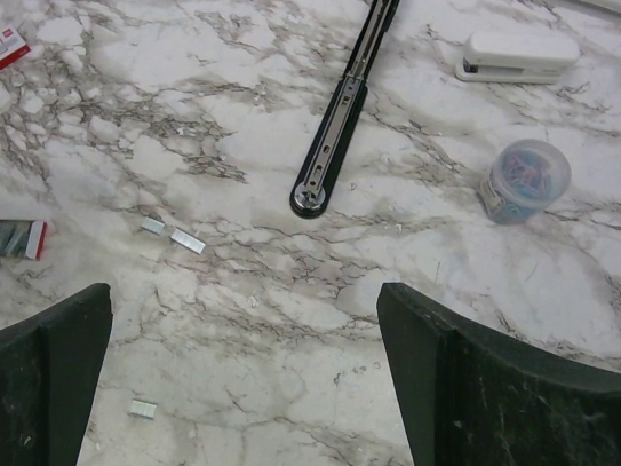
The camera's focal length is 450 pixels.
Prompt: Would the hand remain short of the stapler at pixel (495,56) following a 30 in forward move along its axis? Return JSON.
Response: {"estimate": false}

Prompt: How far should I advance the hand so its fingertips are level with the marble at pixel (169,91) (inches)? Return JSON.
Response: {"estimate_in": 13.6}

Prompt: How far across, left or right, is the marble at pixel (169,91) from the jaws (inches)? Return JSON. Use signs: + is left.
Response: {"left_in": 3.5}

Prompt: gripper to the stapler at pixel (495,56): go left or go right? Return JSON.
Response: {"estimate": "right"}

